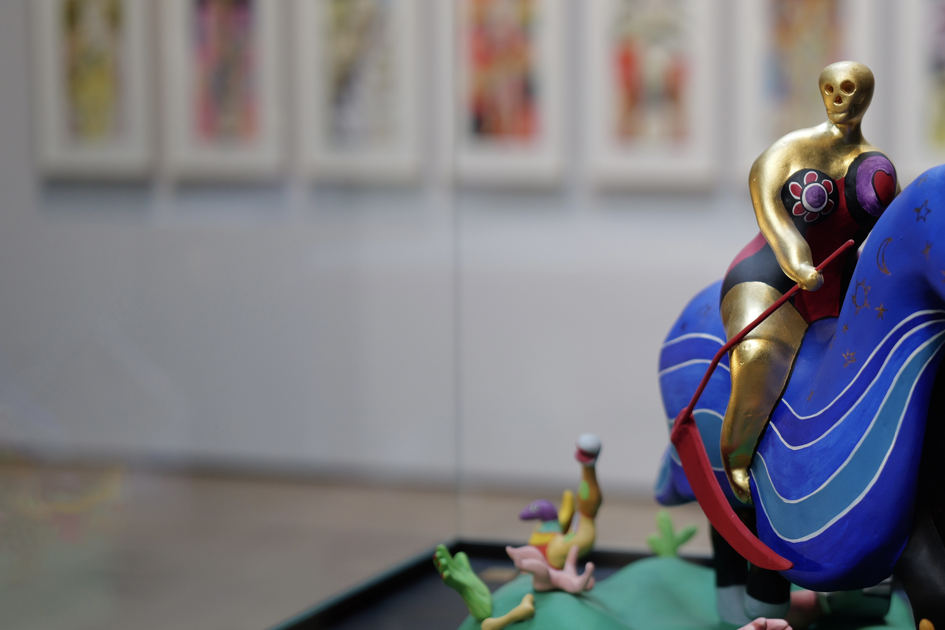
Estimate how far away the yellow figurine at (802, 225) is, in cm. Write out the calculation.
Opposite edges: (857, 63), (742, 499)
Actual size ≈ 34.8 cm
Apparent size = √((857 - 742)² + (499 - 63)²) = 451 px
Focal length ≈ 1570 px
Depth = focal length × actual size / apparent size = 1570 × 34.8 / 451 = 121.1 cm
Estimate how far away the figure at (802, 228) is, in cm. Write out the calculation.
Opposite edges: (855, 62), (741, 500)
Actual size ≈ 34.9 cm
Apparent size = √((855 - 741)² + (500 - 62)²) = 453 px
Depth = focal length × actual size / apparent size = 1570 × 34.9 / 453 = 121.0 cm
